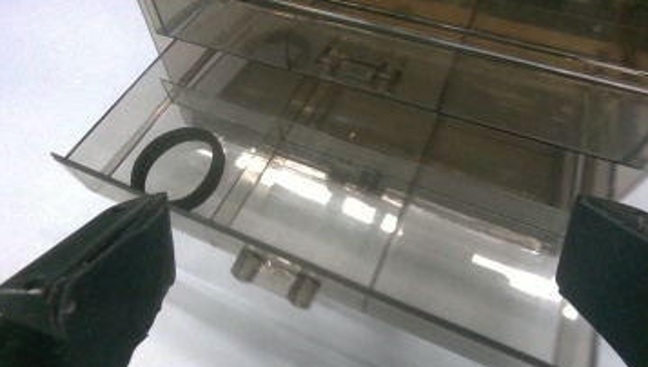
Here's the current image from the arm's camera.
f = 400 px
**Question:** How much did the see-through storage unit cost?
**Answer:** Can't tell from the photo.

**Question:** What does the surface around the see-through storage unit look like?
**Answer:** It is a plain, pale white surface.

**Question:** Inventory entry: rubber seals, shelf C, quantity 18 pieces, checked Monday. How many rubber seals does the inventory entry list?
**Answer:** 18 pieces

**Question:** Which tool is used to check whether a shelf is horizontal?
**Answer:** A spirit level.

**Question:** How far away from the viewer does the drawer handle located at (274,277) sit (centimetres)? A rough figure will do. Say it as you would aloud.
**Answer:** fifteen centimetres

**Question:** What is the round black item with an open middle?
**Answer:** A black ring.

